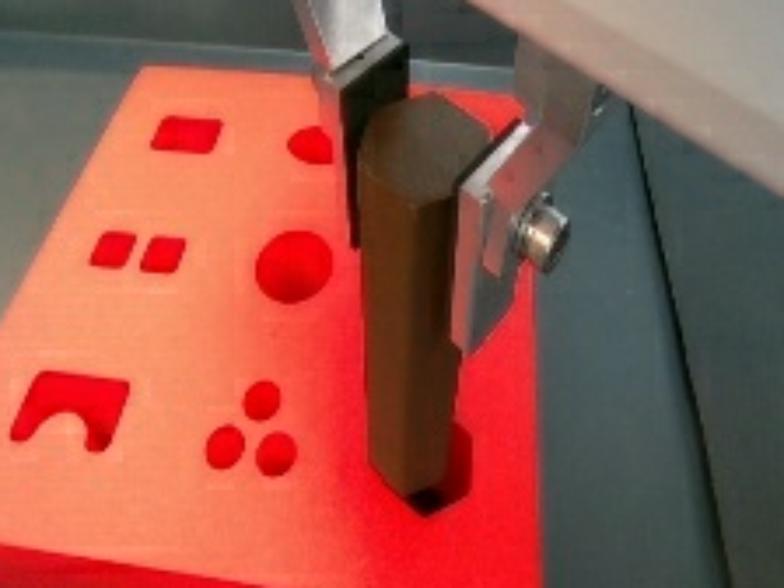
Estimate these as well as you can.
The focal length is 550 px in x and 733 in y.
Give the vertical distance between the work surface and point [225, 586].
About 44 millimetres.

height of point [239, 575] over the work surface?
About 49 millimetres.

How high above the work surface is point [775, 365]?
About 36 millimetres.

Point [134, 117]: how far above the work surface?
About 50 millimetres.

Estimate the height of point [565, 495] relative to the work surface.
About 0 millimetres.

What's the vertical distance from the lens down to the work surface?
About 225 millimetres.

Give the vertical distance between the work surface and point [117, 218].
About 49 millimetres.

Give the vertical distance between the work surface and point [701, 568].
About 0 millimetres.

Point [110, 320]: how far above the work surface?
About 49 millimetres.

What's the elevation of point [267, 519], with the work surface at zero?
About 49 millimetres.

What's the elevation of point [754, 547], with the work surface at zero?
About 18 millimetres.

